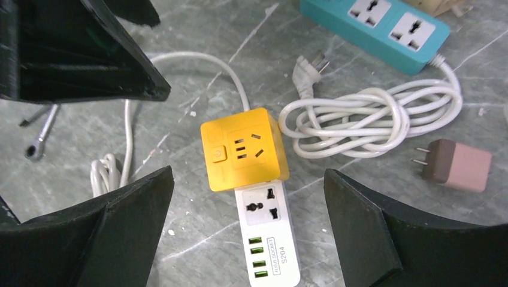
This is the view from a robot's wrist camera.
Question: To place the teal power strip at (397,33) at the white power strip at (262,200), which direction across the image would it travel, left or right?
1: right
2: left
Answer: 2

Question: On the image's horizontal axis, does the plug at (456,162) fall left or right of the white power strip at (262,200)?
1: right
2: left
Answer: 1

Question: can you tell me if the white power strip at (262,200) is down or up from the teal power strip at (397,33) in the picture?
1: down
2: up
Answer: 1

